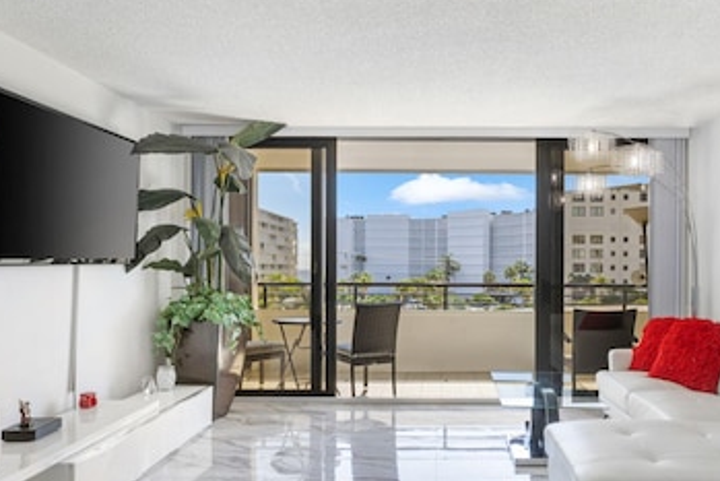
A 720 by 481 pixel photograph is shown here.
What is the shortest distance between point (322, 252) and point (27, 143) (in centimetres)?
285

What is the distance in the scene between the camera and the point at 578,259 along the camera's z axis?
6145mm

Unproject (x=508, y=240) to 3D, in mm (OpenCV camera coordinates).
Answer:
(1710, 2, 8636)

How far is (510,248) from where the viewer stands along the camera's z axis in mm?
8600

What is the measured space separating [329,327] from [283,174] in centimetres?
133

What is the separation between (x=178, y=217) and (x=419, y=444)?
9.12ft

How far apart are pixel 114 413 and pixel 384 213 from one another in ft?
16.6

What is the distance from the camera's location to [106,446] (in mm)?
3797

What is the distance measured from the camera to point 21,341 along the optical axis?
13.4 feet

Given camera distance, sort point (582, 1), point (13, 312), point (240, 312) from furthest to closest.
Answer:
point (240, 312)
point (13, 312)
point (582, 1)

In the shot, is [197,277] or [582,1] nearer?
[582,1]

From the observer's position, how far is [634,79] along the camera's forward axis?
4.49m

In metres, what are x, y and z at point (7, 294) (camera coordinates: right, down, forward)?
(-1.74, 0.27, 3.98)

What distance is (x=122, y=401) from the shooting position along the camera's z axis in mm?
4680

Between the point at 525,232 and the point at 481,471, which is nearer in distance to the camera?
the point at 481,471

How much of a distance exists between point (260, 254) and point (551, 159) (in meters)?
2.55

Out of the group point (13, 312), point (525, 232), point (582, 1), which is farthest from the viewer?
point (525, 232)

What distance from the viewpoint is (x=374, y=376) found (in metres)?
7.85

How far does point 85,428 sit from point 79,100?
200cm

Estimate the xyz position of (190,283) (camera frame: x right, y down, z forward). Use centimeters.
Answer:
(-125, 33, 587)

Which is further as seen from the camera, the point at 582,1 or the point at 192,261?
the point at 192,261

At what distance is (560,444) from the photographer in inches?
122

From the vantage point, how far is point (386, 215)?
349 inches
